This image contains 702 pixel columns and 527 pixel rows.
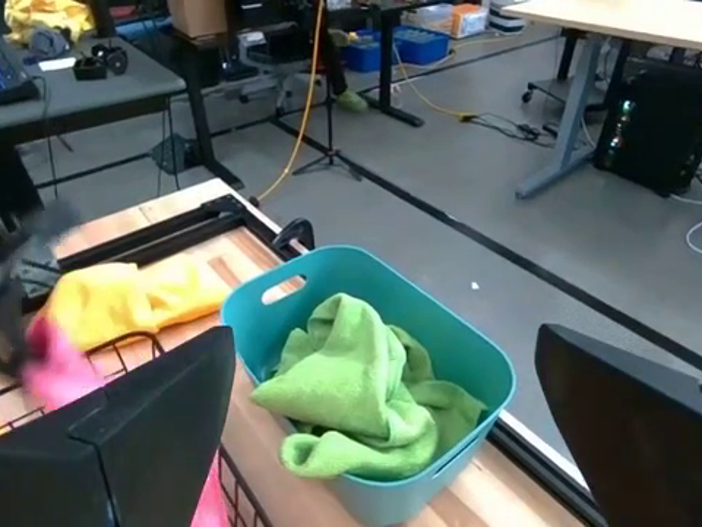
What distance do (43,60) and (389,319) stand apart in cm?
112.3

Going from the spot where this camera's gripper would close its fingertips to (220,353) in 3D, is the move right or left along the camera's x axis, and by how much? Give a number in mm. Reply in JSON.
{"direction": "left", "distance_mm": 36}

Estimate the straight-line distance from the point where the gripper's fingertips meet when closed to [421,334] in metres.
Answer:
0.41

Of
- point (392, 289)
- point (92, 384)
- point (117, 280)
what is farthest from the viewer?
point (117, 280)

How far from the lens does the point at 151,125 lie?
134.54 inches

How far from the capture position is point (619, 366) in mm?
82

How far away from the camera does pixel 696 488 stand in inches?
2.55

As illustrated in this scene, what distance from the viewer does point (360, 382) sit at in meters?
0.41

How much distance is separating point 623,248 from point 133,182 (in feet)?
8.61

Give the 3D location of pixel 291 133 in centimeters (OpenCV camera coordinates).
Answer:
(-41.1, -89.8, 330.3)

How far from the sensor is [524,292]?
199.3 cm

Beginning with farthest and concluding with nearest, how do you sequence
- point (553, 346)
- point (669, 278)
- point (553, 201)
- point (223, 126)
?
point (223, 126)
point (553, 201)
point (669, 278)
point (553, 346)

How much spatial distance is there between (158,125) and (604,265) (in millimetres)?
3008

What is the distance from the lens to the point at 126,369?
0.58 meters

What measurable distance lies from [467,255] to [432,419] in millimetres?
1843

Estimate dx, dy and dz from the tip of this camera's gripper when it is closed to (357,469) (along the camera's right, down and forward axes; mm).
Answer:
(-5, 138, 253)

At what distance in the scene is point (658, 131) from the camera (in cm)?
249.0

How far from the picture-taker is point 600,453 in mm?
85

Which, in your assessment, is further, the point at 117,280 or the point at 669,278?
the point at 669,278

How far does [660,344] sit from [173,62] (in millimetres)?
2657

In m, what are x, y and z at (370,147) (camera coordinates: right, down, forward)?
(0.130, -0.762, 3.126)

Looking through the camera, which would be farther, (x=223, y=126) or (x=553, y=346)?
(x=223, y=126)

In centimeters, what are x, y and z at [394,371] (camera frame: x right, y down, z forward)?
(3.8, 9.5, 42.0)

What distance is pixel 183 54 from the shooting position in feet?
8.30

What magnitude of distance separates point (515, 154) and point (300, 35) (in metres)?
1.49

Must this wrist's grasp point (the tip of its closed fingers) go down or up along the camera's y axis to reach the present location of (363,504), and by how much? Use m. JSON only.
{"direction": "down", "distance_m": 0.182}

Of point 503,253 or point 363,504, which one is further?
point 503,253
